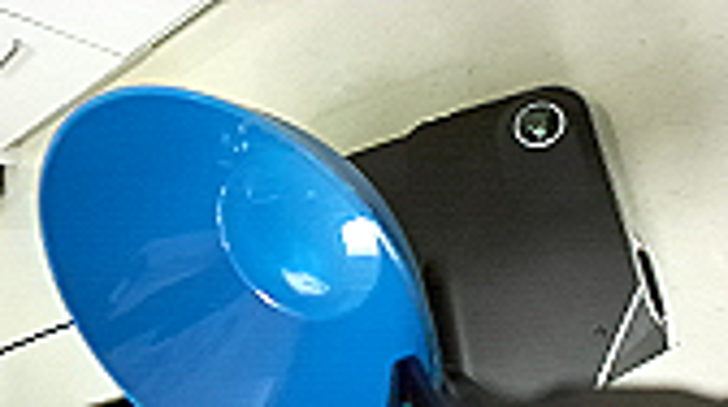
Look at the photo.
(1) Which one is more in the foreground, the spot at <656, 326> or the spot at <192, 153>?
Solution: The nearer one is the spot at <192, 153>.
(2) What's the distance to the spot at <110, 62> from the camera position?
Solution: Roughly 1.104 m.
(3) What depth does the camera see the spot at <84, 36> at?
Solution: Approximately 0.993 m.
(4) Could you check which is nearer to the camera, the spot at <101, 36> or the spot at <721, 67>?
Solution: The spot at <721, 67> is in front.
